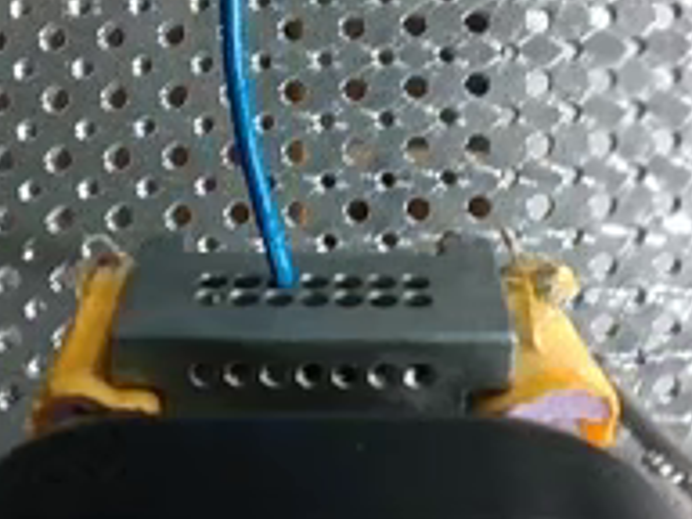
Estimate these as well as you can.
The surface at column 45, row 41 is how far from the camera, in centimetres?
35.7 centimetres

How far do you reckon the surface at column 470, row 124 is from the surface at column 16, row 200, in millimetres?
154 millimetres

